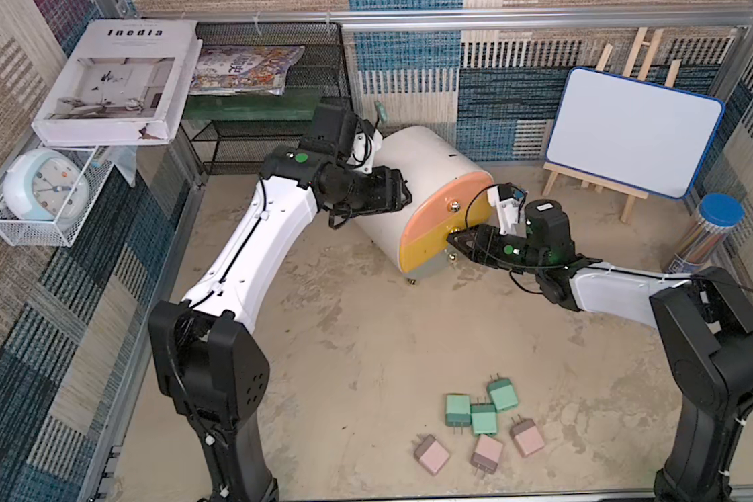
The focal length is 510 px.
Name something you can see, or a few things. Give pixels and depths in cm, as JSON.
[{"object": "green plug cube one", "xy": [504, 396], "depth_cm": 86.5}, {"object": "blue lid pencil canister", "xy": [719, 213], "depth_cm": 87.6}, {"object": "green plug cube two", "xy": [458, 412], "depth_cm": 84.3}, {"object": "colourful snack bag", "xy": [221, 68], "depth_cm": 86.0}, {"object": "white magazine book", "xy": [123, 82], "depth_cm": 76.2}, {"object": "white board on easel", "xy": [653, 139], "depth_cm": 98.9}]
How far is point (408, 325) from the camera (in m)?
0.982
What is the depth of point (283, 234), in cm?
55.6
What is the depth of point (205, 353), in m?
0.524
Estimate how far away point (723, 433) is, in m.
0.563
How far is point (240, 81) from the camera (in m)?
0.833
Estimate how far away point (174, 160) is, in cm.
118.2
